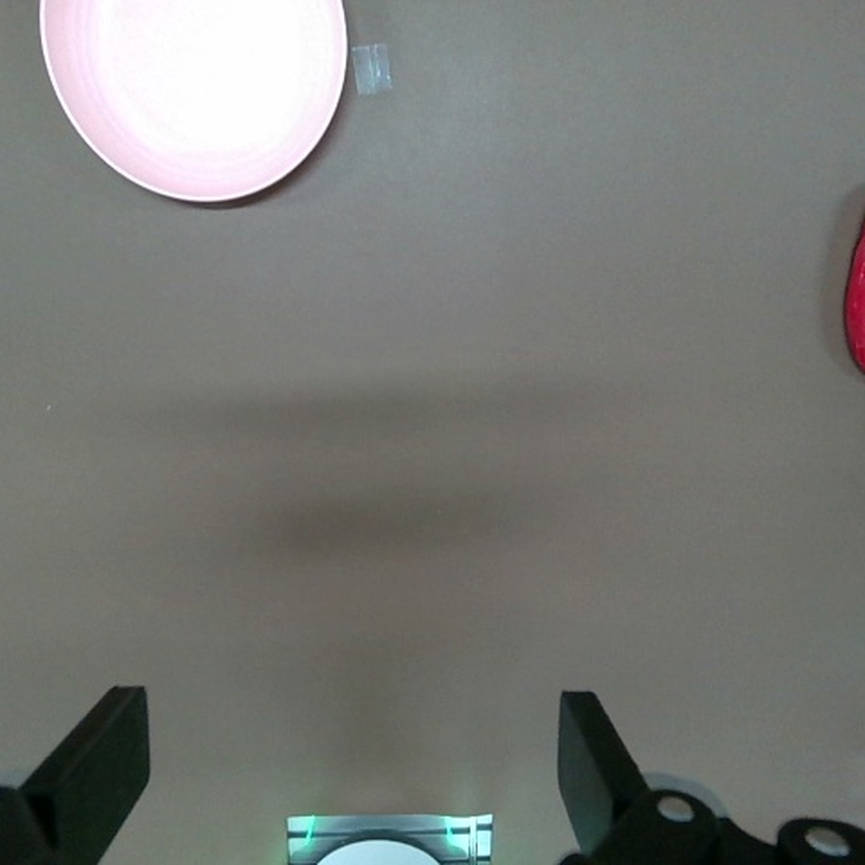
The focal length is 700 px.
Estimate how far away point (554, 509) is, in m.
0.570
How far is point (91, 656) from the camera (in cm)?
60.4
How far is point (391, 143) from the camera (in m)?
0.492
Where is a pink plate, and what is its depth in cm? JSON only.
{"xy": [200, 98], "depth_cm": 47.7}
